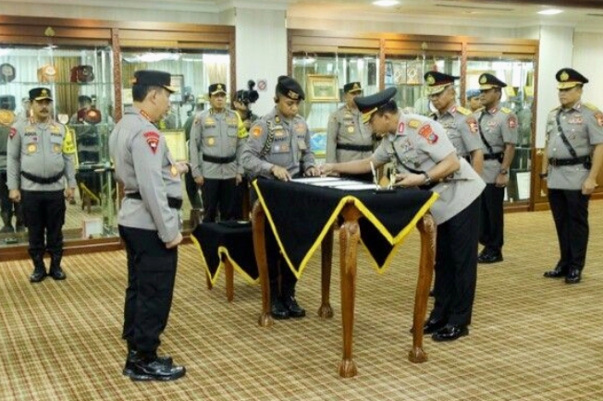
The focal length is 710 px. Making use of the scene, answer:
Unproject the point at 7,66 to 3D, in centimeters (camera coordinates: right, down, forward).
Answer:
(-287, -131, 691)

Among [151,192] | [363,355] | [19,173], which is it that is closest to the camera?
[151,192]

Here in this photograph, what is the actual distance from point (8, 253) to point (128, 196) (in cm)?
389

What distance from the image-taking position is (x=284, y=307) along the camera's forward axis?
4.79 meters

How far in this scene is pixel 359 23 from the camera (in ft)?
30.5

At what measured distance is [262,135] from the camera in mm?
4836

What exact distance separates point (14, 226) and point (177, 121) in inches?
79.8

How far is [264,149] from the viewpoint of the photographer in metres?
4.87

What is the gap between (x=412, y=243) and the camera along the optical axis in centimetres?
750

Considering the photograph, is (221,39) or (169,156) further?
(221,39)

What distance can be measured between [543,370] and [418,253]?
3182mm

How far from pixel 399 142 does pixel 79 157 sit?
439cm

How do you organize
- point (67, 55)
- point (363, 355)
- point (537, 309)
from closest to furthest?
point (363, 355)
point (537, 309)
point (67, 55)

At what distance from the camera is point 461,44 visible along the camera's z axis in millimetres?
9172

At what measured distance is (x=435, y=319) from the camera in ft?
14.4

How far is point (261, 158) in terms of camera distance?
489 centimetres

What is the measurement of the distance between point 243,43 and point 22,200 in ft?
9.90

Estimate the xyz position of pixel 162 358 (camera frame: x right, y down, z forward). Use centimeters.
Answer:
(-74, 84, 378)

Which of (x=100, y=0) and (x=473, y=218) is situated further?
(x=100, y=0)

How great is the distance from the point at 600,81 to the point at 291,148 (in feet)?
26.3

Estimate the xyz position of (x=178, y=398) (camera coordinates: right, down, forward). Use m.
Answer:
(-0.60, 0.97, 3.45)

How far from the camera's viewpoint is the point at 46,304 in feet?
17.0
